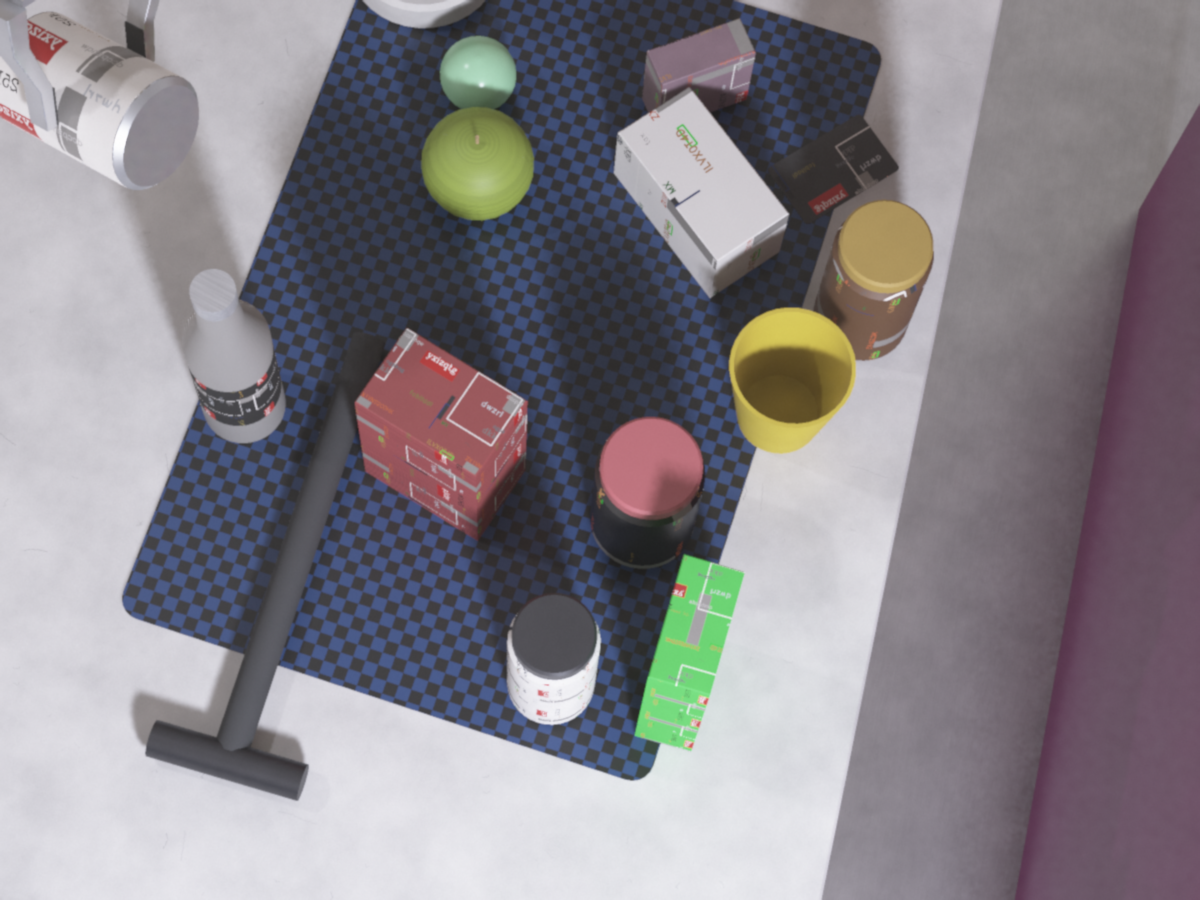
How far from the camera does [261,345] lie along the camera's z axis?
6.115 ft

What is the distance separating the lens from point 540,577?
197.5cm

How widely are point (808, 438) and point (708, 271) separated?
0.475 ft

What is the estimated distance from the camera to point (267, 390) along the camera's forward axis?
1.923m

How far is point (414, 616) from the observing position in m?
1.963

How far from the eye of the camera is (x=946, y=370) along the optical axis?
2856 millimetres

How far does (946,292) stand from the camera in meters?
2.882

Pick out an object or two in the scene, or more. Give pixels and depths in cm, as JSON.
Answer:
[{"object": "can", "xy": [105, 103], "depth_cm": 163.0}]

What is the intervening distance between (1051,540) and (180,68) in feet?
3.685

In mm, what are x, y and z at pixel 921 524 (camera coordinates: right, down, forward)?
(327, 76, 2805)

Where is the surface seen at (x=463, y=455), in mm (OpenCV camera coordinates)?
(-91, 4, 1834)

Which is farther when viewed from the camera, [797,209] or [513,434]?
[797,209]

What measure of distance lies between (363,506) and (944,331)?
104.1 cm

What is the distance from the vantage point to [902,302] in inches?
75.60

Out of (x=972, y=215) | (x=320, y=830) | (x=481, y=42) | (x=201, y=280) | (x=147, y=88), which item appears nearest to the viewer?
(x=147, y=88)

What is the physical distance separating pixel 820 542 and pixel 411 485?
0.298 meters

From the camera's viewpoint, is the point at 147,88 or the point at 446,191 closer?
the point at 147,88

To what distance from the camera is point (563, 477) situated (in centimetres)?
199.8
